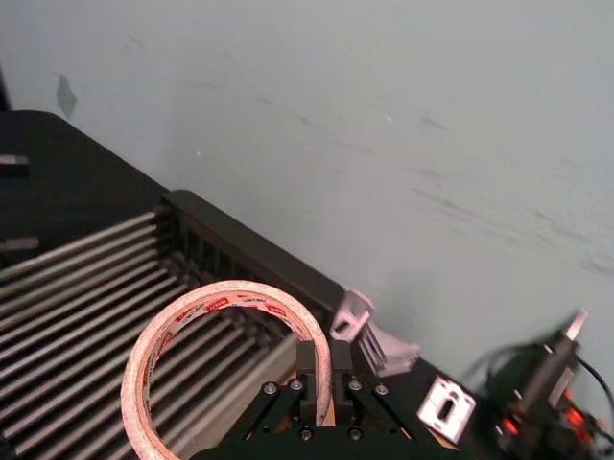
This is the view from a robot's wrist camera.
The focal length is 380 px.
What's the camera depth reading for the surface at 284,137? Answer in a sentence.
=> The surface at 284,137 is at a depth of 40.5cm.
Between the surface at 253,192 and the surface at 536,126, which is at greater depth? Answer in a sentence.
=> Between the surface at 253,192 and the surface at 536,126, the object deeper in the scene is the surface at 253,192.
So how far away from us is the surface at 183,356 in this picture? Answer in a sentence.
=> Along the camera's viewing axis, the surface at 183,356 is 32.3cm out.
depth of the surface at 470,363
Answer in a sentence.
=> In camera coordinates, the surface at 470,363 has a depth of 37.0cm.
Depth-wise, which is further back, the surface at 446,110 or the surface at 565,30? Answer in a sentence.
=> Of the surface at 446,110 and the surface at 565,30, the more distant from the viewpoint is the surface at 446,110.
Between the surface at 284,137 and the surface at 536,126, what's the distance? Answer in a sentence.
=> The actual distance between the surface at 284,137 and the surface at 536,126 is close to 23.6cm.
